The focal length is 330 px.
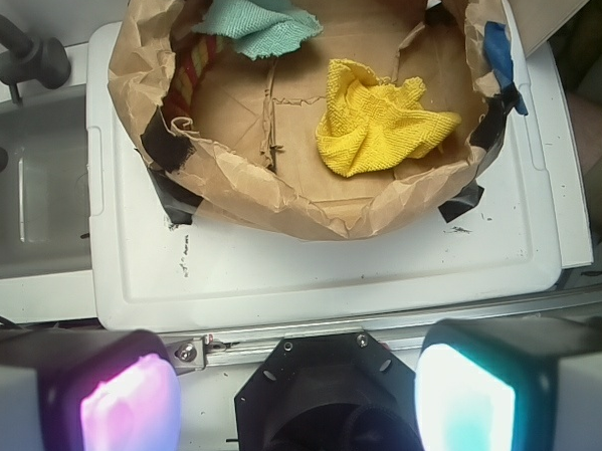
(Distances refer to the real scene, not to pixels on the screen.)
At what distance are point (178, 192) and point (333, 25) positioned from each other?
0.216m

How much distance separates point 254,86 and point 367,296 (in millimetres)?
206

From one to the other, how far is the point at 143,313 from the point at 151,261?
4.6 centimetres

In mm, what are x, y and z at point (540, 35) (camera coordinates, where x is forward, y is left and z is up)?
(280, -213, 169)

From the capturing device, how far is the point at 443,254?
0.923 feet

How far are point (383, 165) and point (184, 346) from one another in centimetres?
22.1

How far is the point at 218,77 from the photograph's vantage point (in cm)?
29.2

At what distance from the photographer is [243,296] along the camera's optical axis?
0.908ft

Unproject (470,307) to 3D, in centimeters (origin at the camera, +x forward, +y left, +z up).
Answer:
(27.8, -14.3, -6.9)

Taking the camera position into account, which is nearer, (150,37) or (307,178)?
(150,37)

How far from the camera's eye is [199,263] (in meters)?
0.280

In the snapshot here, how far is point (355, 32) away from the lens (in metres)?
0.297

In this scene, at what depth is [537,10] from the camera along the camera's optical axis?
27.4cm

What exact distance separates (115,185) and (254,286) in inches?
6.16

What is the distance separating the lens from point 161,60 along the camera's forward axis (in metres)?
0.196

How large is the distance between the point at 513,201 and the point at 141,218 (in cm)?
32.6

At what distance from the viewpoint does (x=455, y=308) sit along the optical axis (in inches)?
10.93

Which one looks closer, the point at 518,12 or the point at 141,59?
the point at 141,59

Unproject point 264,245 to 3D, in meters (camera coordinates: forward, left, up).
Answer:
(0.281, 0.031, -0.017)

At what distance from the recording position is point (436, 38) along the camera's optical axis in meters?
0.285
